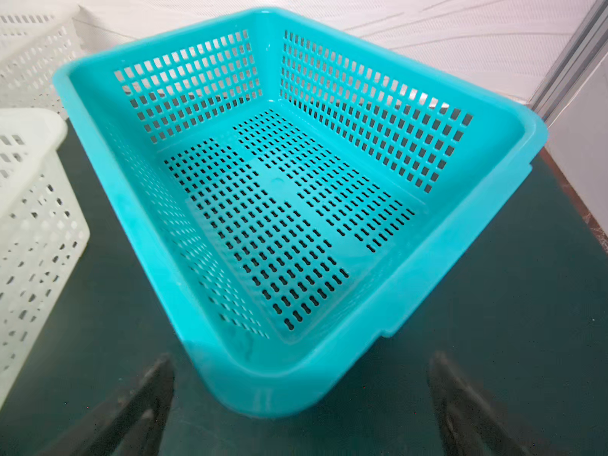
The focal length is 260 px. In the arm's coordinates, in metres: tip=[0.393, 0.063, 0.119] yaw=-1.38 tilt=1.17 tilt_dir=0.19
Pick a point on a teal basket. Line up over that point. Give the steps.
Teal basket: pixel (304, 167)
Where the gripper would land: (298, 369)
Error right in the image ≈ 0.007 m
Error up in the image ≈ 0.224 m
Image right, in the arm's axes = (cos(yaw), sin(yaw)) = (cos(-1.38), sin(-1.38)) = (0.190, -0.982)
Image up, in the arm's axes = (-sin(yaw), cos(yaw)) = (0.982, 0.190)
Move = error right × image right + error up × image up = 0.007 × (0.190, -0.982) + 0.224 × (0.982, 0.190) = (0.221, 0.036) m
Goal = tip + move = (0.393, 0.063) + (0.221, 0.036) = (0.614, 0.099) m
Length of the move = √(0.221² + 0.036²) = 0.224 m
Already lined up (within 0.02 m)? 0.224 ≥ 0.02, so no
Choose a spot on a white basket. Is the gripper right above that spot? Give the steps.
White basket: pixel (5, 228)
Where the gripper would land: (298, 369)
Error right in the image ≈ -0.179 m
Error up in the image ≈ 0.072 m
Image right, in the arm's axes = (cos(yaw), sin(yaw)) = (cos(-1.38), sin(-1.38)) = (0.190, -0.982)
Image up, in the arm's axes = (-sin(yaw), cos(yaw)) = (0.982, 0.190)
Move = error right × image right + error up × image up = -0.179 × (0.190, -0.982) + 0.072 × (0.982, 0.190) = (0.037, 0.189) m
Goal = tip + move = (0.393, 0.063) + (0.037, 0.189) = (0.430, 0.252) m
Length of the move = √(0.037² + 0.189²) = 0.193 m
Lined up (within 0.02 m)? 0.193 ≥ 0.02, so no
